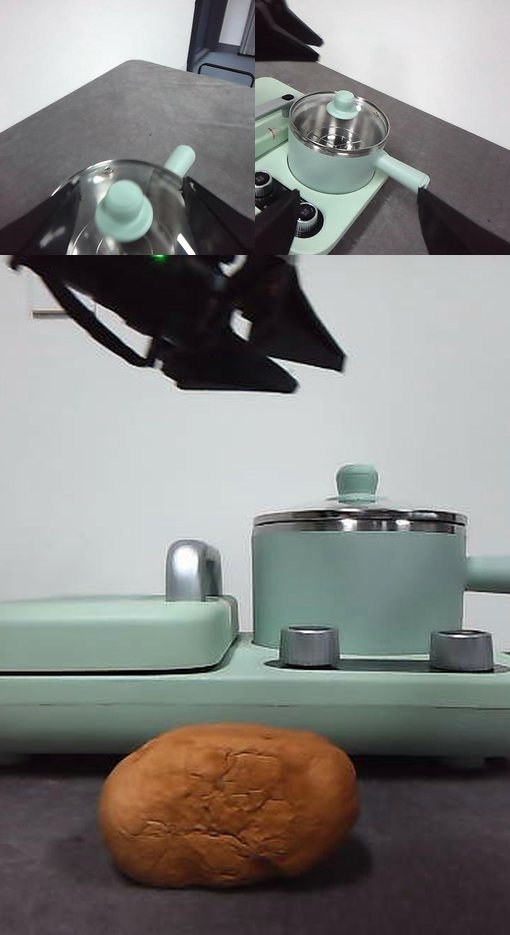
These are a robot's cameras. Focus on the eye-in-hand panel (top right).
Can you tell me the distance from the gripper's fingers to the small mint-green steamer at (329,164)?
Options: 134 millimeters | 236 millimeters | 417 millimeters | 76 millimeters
236 millimeters

